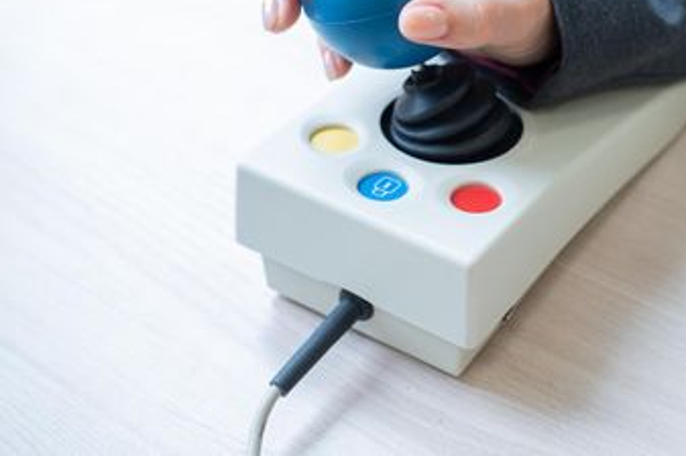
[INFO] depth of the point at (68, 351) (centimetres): 65
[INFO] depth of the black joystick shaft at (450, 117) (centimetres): 69
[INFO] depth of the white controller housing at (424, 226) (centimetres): 65
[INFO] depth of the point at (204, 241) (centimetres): 71
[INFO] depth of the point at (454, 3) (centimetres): 66
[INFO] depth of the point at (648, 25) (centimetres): 76
